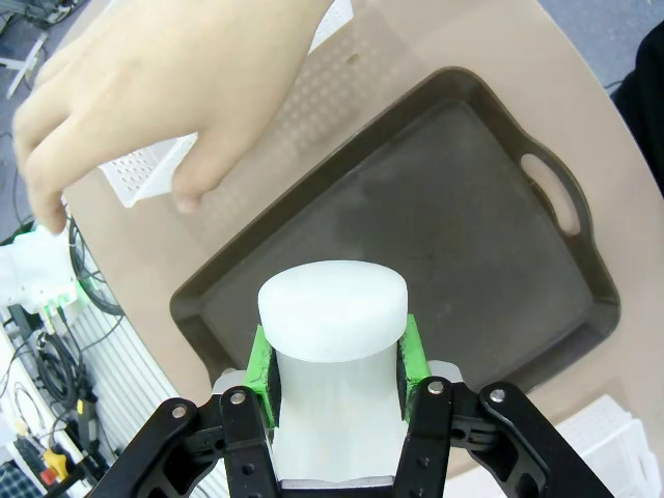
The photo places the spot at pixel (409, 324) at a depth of 14.2cm.
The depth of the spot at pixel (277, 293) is 12.9cm.
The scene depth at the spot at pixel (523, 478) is 7.8cm.
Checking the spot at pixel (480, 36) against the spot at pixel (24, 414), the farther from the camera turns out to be the spot at pixel (24, 414).
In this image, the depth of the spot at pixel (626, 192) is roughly 27.9cm.
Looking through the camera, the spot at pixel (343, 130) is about 33.6cm away.
